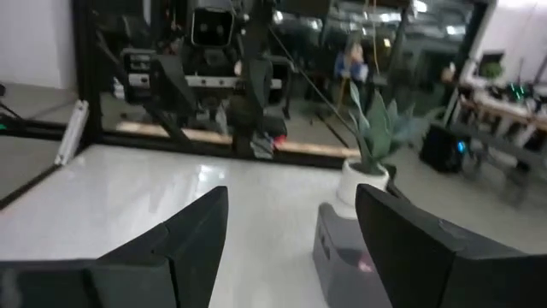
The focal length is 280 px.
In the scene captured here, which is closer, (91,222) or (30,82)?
(91,222)

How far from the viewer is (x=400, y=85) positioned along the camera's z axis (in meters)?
4.12

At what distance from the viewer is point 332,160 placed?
78.7 cm

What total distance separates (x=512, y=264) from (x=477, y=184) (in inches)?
155.98

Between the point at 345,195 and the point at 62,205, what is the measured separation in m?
0.52

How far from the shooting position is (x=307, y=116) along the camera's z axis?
14.902 ft

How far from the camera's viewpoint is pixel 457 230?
0.222ft

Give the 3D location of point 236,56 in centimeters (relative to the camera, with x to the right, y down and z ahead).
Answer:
(-4.3, -11.2, 31.8)

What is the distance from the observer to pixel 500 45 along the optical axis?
364.2cm

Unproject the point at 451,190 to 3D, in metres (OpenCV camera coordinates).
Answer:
(1.917, 0.391, 2.959)

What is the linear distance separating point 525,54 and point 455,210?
2.49 m

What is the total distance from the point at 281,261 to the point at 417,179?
3155 millimetres

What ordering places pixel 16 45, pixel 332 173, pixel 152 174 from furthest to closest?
pixel 16 45, pixel 332 173, pixel 152 174

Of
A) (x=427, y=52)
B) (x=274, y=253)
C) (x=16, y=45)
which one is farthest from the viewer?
(x=427, y=52)

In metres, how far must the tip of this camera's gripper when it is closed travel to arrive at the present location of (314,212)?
0.45

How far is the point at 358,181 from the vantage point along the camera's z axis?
56.9 centimetres

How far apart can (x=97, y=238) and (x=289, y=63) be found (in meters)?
0.36

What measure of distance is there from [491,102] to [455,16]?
1393 millimetres

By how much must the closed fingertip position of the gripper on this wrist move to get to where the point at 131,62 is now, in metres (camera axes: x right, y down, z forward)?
(-0.152, -0.109, 0.165)

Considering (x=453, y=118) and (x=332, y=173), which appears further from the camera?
(x=453, y=118)

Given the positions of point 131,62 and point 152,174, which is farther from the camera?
point 152,174

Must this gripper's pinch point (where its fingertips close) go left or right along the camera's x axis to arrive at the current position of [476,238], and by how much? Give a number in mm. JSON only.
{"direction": "right", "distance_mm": 37}

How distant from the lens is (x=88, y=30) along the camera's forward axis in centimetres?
59.4

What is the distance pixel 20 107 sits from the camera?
3.08 meters

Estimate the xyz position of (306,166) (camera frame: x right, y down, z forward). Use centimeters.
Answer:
(8.8, 3.3, 74.8)

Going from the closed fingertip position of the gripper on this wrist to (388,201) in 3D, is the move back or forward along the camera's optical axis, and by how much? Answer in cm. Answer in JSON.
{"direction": "back", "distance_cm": 2.3}

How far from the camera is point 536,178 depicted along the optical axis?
116.85 inches
